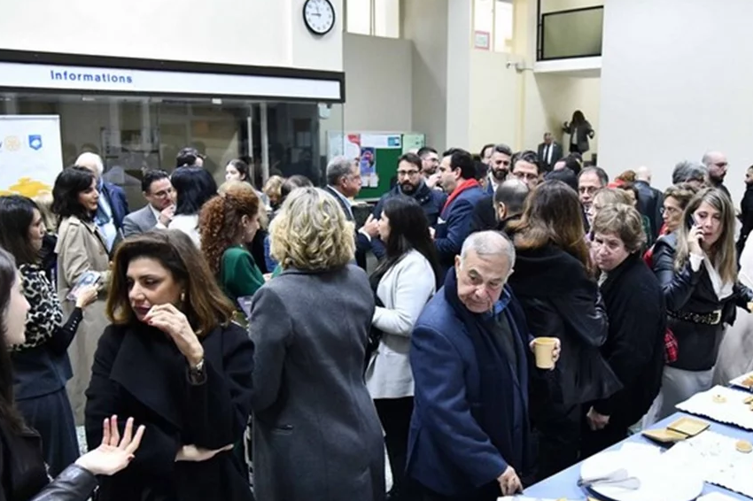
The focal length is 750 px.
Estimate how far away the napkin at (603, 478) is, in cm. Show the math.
Edges: (579, 483), (627, 473)
Physical size ≈ 13.7 cm
Apparent size = √((627 − 579)² + (483 − 473)²) = 49 px
Distance from the camera = focal length × physical size / apparent size = 750 × 13.7 / 49 = 209.7 cm
